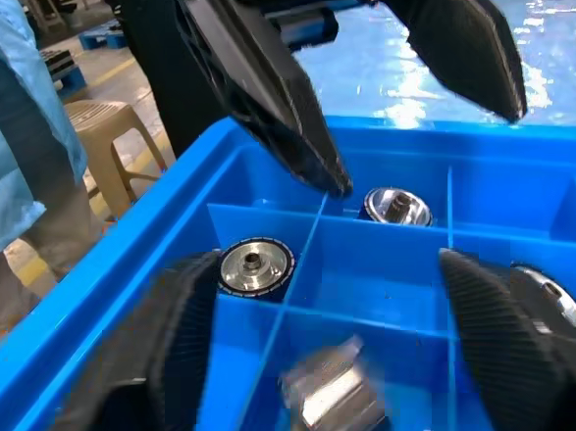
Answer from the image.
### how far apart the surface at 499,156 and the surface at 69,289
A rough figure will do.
Roughly 188 millimeters in a straight line.

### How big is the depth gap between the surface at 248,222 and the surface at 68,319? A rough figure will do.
It's 65 millimeters deeper.

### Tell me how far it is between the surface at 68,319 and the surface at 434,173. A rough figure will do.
Roughly 168 millimeters.

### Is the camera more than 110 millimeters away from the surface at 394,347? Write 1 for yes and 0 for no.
1

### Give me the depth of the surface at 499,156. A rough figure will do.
Estimated at 180 millimeters.

